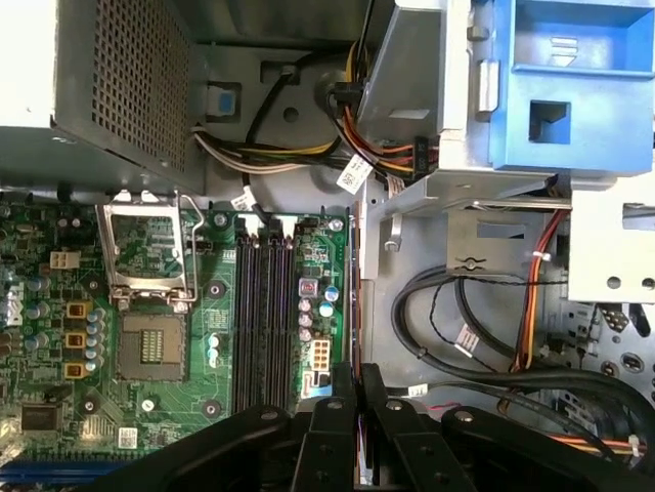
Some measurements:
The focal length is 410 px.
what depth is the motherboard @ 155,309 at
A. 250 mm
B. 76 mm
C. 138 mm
A. 250 mm
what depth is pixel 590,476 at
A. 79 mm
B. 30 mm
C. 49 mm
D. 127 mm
A. 79 mm
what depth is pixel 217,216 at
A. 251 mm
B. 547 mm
A. 251 mm
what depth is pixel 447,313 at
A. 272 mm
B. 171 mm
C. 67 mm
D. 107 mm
A. 272 mm
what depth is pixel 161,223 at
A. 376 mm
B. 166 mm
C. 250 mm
C. 250 mm
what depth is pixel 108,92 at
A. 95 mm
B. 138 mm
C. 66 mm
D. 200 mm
B. 138 mm
